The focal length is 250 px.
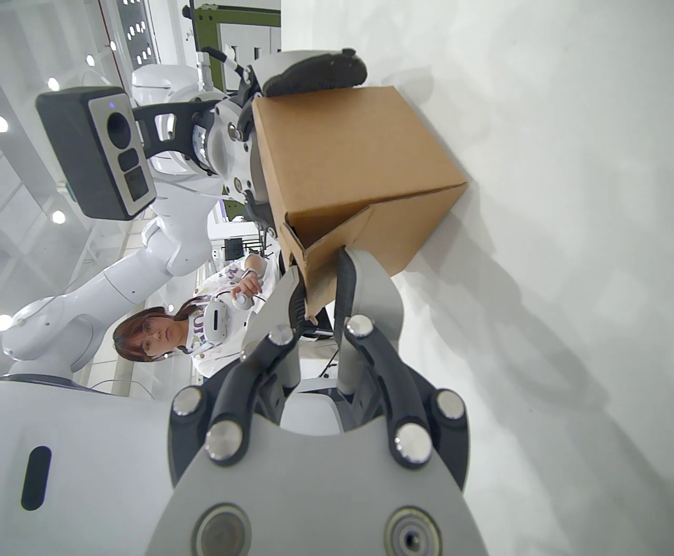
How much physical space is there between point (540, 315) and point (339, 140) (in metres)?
0.11

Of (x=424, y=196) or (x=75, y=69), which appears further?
(x=75, y=69)

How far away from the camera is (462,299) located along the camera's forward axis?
12.3 centimetres

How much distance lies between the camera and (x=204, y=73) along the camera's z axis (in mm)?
195

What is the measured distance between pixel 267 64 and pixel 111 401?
491mm

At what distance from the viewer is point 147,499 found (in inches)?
11.52

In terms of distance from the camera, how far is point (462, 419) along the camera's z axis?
60 millimetres

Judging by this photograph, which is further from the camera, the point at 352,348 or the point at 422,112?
the point at 422,112

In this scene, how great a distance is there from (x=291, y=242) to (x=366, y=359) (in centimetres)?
5.5

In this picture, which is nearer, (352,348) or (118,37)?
(352,348)

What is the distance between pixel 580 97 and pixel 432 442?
105 mm

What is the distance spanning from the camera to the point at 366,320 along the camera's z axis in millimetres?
82

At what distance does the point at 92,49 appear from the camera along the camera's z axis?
4.26 metres

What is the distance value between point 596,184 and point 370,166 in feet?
0.24

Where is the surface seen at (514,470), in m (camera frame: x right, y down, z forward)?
(0.083, 0.094, 0.102)

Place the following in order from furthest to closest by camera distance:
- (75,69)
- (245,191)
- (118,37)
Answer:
(118,37)
(75,69)
(245,191)

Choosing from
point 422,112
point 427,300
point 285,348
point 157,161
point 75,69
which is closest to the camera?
point 285,348

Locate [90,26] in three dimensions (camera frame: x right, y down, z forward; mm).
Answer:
(-4661, -4576, 4098)

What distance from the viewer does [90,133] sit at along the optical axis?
0.363ft

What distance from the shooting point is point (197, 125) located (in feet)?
0.63

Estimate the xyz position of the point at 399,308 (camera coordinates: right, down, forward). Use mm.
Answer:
(24, 16, 91)

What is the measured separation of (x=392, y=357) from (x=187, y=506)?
0.193 ft

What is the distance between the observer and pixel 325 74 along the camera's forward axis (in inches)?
4.58
